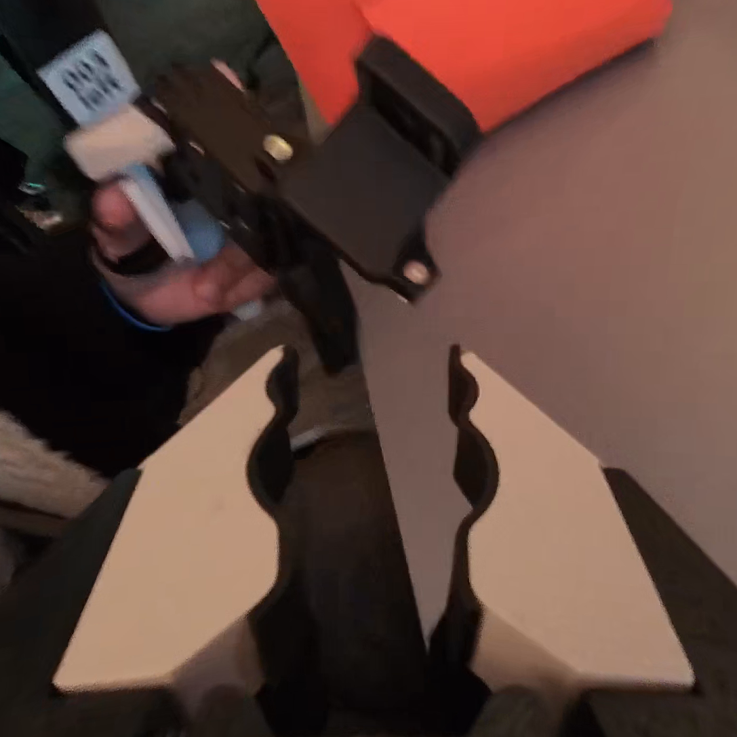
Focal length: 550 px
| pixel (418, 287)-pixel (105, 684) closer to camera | pixel (105, 684) |
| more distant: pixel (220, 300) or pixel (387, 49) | pixel (220, 300) |
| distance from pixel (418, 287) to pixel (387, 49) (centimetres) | 8.0 |
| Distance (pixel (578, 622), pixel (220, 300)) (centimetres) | 26.7 |
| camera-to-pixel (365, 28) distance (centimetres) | 43.0 |
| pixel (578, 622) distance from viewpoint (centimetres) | 6.5 |
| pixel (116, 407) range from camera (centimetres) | 38.8 |
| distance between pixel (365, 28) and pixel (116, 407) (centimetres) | 33.3 |
